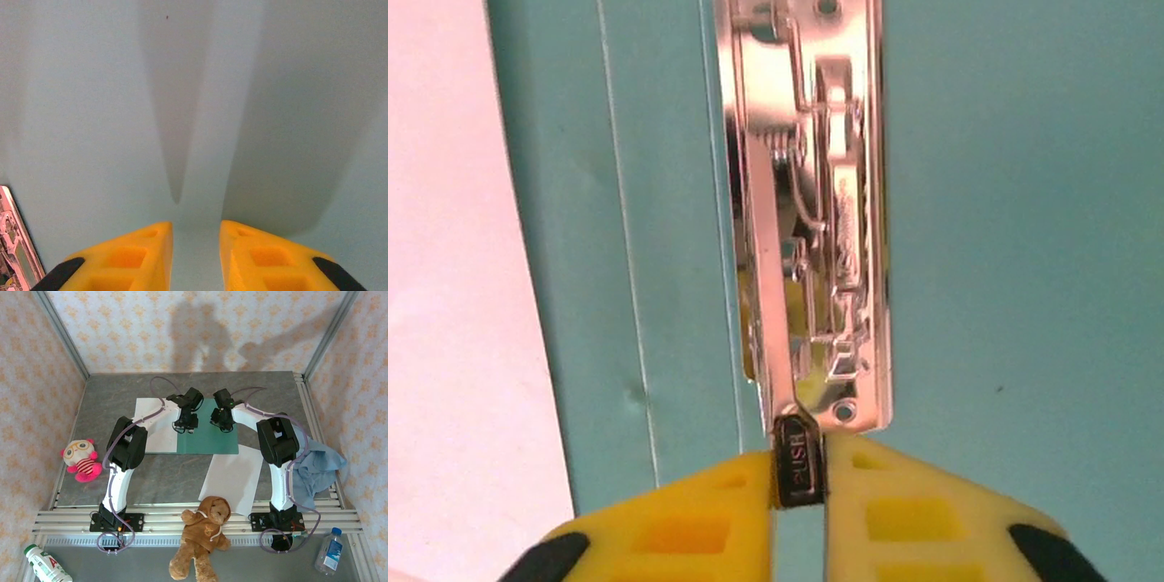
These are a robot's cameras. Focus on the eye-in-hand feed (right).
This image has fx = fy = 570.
Input: If the end effector travels 2 centimeters straight along where it's pointed, does it stop short of the sheet near (x=424, y=269)?
Output: Yes.
Input: Move the jaws to point at the sheet near (x=424, y=269): how far each way in centimetres? Answer in a sentence.
Output: You point straight at the sheet near (x=424, y=269) after moving 7.9 centimeters to the left and 1.8 centimeters up.
